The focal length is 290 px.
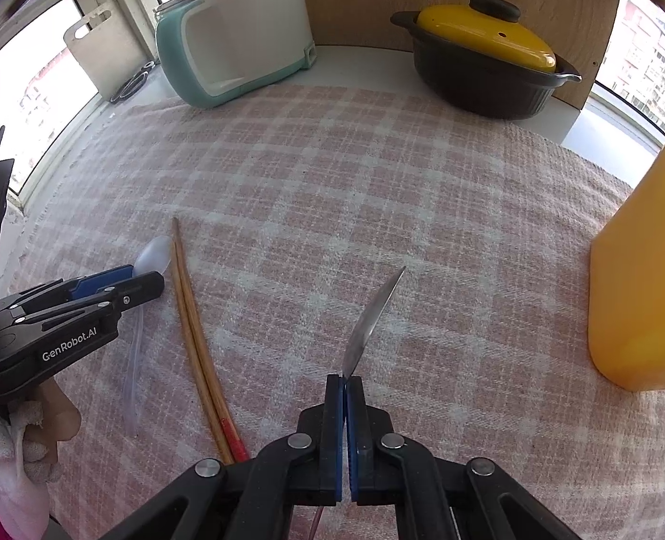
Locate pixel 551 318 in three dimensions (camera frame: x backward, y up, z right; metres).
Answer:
(-0.148, -0.027, 0.141)

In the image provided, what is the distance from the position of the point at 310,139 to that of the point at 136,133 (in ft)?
0.86

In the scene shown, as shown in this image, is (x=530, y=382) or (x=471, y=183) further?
(x=471, y=183)

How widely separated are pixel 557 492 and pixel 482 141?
27.6 centimetres

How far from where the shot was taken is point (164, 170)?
0.25m

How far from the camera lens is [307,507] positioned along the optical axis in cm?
12.1

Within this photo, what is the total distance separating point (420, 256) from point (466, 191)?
0.07 metres

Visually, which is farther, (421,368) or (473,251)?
(473,251)

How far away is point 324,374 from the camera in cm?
15.3

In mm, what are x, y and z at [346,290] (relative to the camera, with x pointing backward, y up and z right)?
(-172, -12, 8)

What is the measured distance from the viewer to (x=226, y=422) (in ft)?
0.47

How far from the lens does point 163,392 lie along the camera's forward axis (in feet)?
0.51

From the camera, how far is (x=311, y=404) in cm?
14.7

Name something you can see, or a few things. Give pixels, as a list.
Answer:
- tall yellow plastic holder (653, 289)
- yellow lid (478, 33)
- shiny metal spoon (373, 317)

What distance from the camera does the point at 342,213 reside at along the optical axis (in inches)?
7.68

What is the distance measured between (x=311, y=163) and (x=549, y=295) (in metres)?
0.20

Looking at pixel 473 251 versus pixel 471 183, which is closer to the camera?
pixel 473 251

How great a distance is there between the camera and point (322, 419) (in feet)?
0.29
